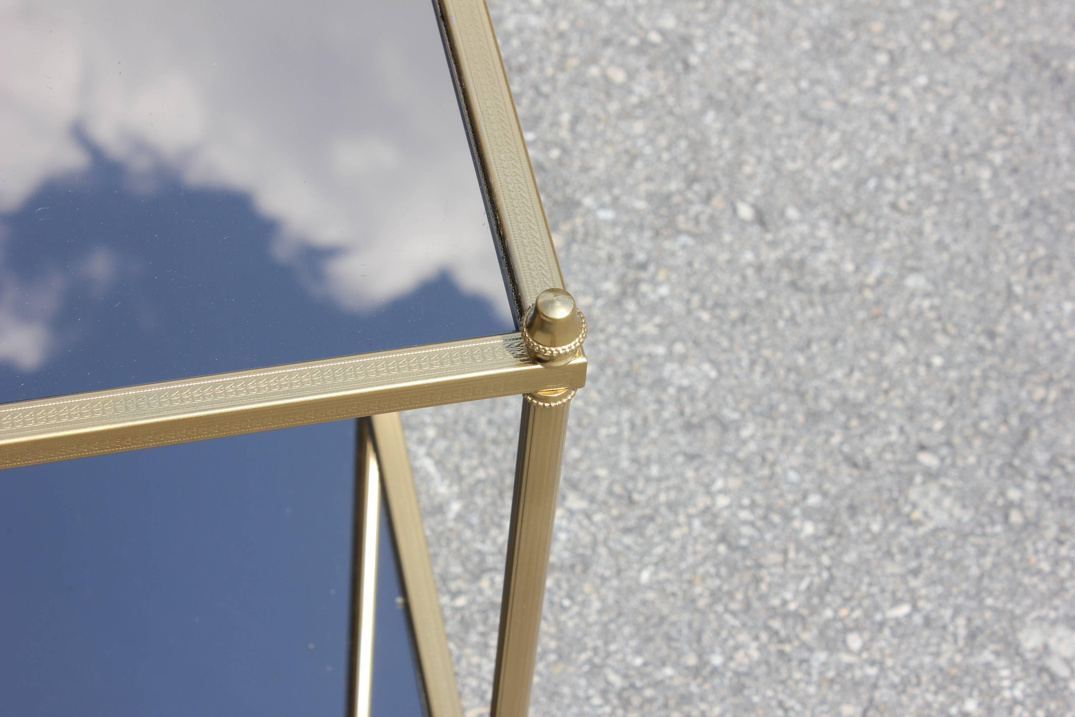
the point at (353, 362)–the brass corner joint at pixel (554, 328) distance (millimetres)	72
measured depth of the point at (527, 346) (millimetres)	493
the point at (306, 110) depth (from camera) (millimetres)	535
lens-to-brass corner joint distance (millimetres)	480
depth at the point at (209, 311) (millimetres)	502
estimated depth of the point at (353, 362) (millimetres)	494
